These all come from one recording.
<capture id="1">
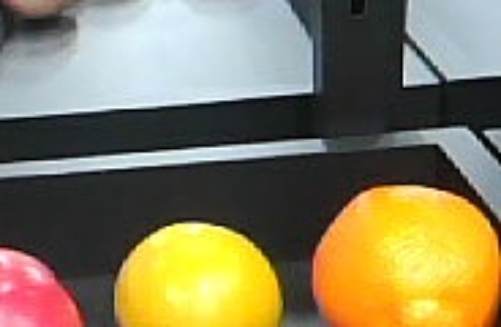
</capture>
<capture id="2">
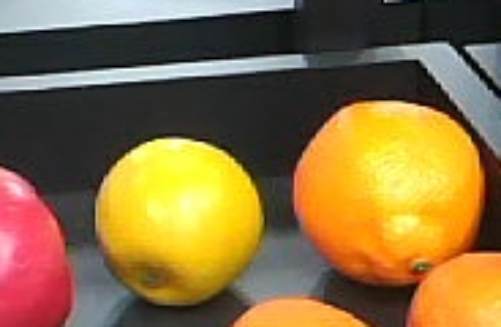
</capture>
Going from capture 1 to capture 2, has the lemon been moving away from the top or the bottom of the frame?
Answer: the bottom
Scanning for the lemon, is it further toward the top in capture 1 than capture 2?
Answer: no
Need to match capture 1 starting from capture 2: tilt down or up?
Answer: up
